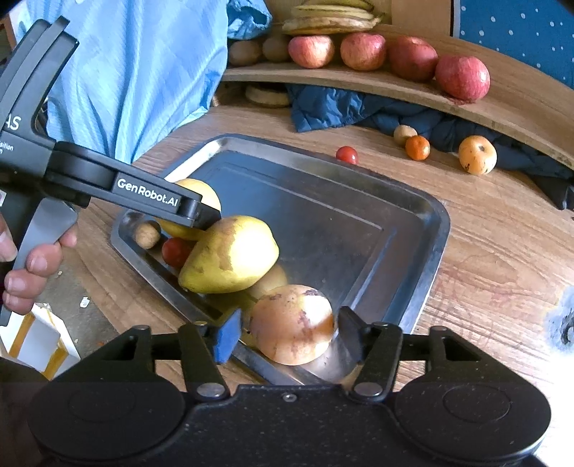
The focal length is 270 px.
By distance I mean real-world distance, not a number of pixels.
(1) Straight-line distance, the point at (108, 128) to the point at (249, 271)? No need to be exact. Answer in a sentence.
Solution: The vector from the point at (108, 128) to the point at (249, 271) has a length of 37 centimeters.
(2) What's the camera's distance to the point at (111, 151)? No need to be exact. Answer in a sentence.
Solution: The point at (111, 151) appears at a camera distance of 36 centimeters.
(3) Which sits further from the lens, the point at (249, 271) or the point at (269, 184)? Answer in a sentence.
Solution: Of the point at (269, 184) and the point at (249, 271), the one farther from the camera is the point at (269, 184).
